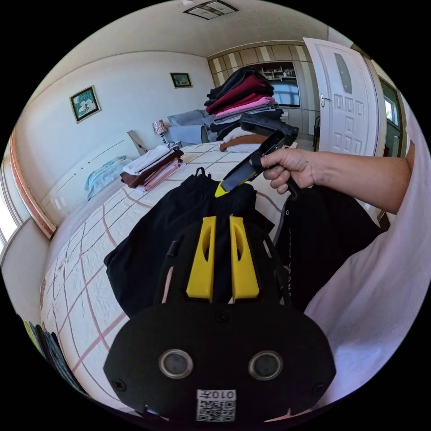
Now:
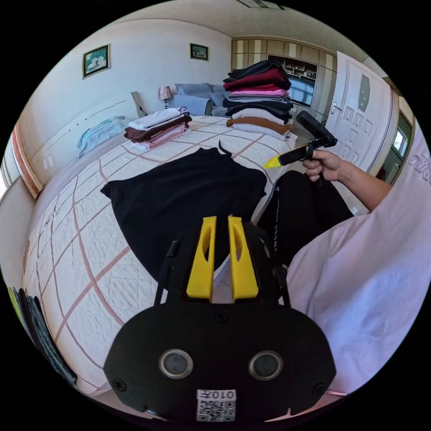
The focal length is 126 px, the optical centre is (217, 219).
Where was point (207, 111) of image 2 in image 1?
[203, 138]
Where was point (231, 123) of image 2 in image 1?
[225, 147]
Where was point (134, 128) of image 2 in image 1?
[128, 173]
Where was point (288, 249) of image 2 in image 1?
[305, 293]
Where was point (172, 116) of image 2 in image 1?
[161, 154]
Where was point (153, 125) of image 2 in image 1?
[144, 168]
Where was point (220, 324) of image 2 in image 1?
on the gripper
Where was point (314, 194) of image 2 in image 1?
[330, 212]
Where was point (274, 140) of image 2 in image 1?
hidden
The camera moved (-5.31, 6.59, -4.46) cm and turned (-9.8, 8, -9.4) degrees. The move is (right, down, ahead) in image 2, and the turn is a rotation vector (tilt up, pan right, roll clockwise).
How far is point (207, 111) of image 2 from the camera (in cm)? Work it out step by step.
In image 1: (203, 138)
Lens distortion: too large to triangulate
Estimated depth ≈ 155.3 cm
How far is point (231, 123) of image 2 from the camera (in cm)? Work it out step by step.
In image 1: (225, 147)
Lens distortion: too large to triangulate
Estimated depth ≈ 63.6 cm
